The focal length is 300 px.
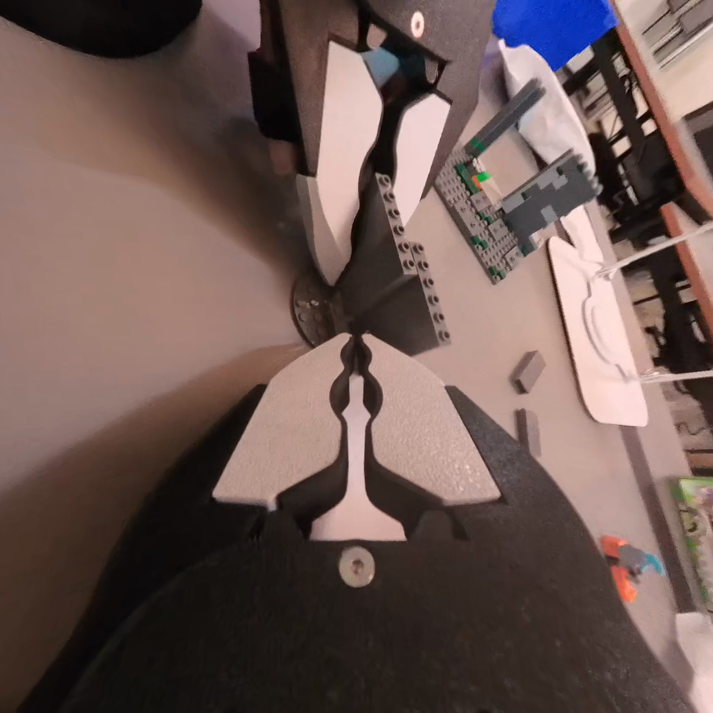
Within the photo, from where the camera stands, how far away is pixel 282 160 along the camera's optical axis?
0.13 metres

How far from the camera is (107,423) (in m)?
0.11

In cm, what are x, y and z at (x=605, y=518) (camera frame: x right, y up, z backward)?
(22.5, -14.7, -27.1)

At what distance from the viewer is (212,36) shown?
18.0 cm

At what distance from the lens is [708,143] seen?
1.70 meters

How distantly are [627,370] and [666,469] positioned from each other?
0.14 metres

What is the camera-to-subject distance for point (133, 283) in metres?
0.13

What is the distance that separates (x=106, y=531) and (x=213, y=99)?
216mm

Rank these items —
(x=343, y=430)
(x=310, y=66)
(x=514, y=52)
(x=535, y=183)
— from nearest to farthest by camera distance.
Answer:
(x=343, y=430)
(x=310, y=66)
(x=535, y=183)
(x=514, y=52)

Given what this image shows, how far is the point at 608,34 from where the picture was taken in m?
1.47

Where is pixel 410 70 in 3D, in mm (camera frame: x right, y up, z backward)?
(23, 122, -128)

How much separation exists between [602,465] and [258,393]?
353mm

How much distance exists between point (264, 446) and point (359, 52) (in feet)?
0.47

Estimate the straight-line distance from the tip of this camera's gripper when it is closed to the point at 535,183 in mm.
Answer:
266

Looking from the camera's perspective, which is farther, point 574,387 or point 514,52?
point 514,52

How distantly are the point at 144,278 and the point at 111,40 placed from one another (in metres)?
0.12

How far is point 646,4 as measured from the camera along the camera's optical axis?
3220 millimetres

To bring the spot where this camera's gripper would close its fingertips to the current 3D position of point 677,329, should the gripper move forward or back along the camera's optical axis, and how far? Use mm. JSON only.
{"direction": "forward", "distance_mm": 1108}

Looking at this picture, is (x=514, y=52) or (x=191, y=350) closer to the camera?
(x=191, y=350)

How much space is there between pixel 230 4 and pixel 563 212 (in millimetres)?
302

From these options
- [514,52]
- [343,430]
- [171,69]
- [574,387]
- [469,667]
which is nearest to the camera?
[469,667]

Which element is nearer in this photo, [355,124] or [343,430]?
[343,430]

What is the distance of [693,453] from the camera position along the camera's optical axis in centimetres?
182.5

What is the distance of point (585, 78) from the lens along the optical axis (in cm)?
175.1

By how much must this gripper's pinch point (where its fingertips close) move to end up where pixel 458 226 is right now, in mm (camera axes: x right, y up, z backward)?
(92, 108, -125)

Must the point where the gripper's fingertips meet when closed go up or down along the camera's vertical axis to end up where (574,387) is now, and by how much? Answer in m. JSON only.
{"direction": "down", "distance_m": 0.040}

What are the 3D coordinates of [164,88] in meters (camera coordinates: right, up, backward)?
(-0.100, 0.139, -0.155)
